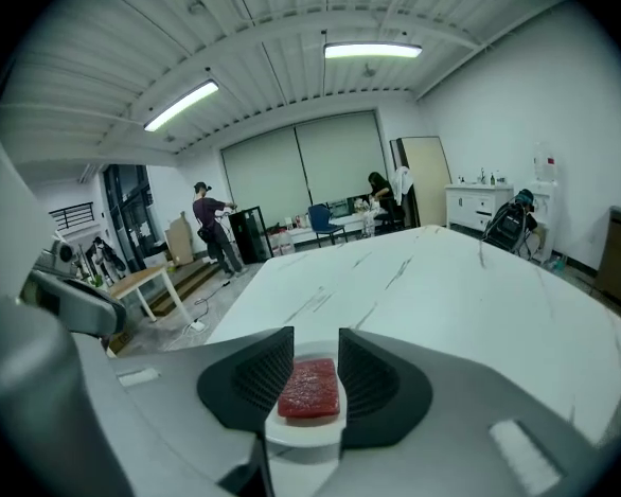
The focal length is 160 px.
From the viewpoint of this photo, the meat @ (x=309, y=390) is 15 cm away.
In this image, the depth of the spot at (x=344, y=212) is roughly 359 cm.
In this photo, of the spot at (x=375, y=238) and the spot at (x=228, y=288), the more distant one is the spot at (x=228, y=288).
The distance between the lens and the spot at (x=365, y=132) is 300 cm.
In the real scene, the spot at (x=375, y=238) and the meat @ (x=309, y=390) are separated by 56 cm, point to point.
